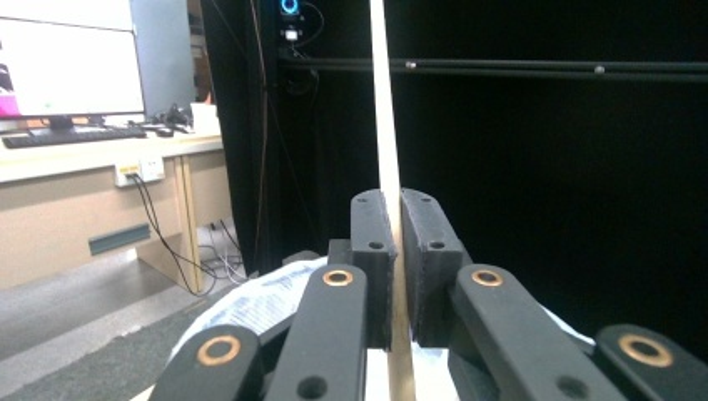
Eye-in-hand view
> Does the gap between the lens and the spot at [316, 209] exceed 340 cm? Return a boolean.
False
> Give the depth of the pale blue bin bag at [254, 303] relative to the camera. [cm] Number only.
24.3
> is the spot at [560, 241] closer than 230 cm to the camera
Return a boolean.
True
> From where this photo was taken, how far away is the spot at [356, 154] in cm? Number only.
139.8
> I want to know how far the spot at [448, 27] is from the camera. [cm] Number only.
104.2
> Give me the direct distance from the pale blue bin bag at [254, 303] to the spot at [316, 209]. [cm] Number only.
137.8
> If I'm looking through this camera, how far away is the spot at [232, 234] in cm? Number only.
227.5
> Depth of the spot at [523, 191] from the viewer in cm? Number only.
104.6
